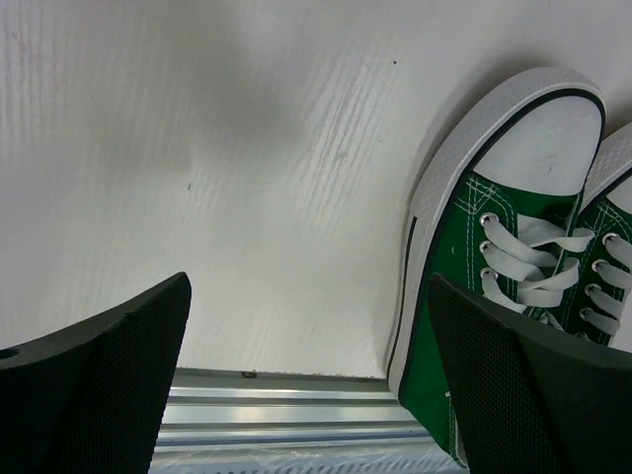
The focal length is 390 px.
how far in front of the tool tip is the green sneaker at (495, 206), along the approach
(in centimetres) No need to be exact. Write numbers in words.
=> six centimetres
